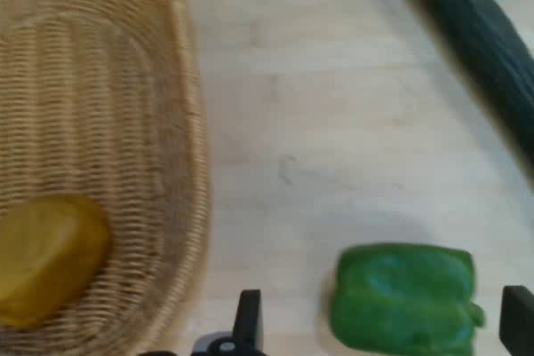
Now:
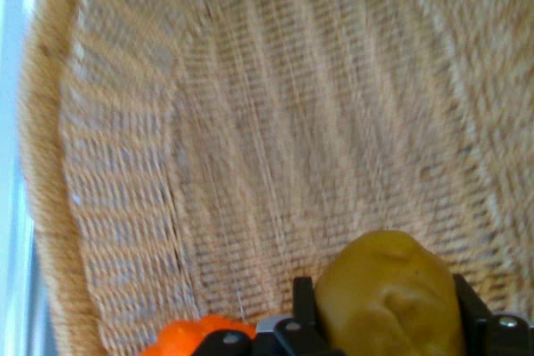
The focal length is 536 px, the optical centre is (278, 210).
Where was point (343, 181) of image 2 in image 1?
[70, 152]
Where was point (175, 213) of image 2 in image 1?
out of view
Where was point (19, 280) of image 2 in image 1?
out of view
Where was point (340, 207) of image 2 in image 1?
[63, 170]
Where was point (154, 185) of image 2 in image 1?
out of view
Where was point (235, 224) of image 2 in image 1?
out of view
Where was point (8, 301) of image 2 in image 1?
out of view
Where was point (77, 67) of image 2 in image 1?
out of view
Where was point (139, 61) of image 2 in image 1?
out of view
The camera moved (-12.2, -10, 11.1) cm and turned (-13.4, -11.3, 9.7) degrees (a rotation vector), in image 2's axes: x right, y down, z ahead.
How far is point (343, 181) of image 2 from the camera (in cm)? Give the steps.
Same point in image 1: (70, 152)
Lens distortion: small
Corrected for the turn = (70, 152) rotated by (13.4, 11.3, -9.7) degrees = (161, 55)
Shift in x = 161 - 343 = -182 px
Pixels from centre = 161 - 278 = -117 px
Depth = (focal length · move right - pixels from centre · move ahead) / shift = (536 · (-12.2) - (-117) · 11.1) / (-182) = (-6539.2 - (-1298.7)) / (-182) = -5240.5 / (-182) = 28.8 cm
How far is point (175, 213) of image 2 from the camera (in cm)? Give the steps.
Same point in image 1: out of view, so can't triangulate
Depth by eye ≈ 32.1 cm
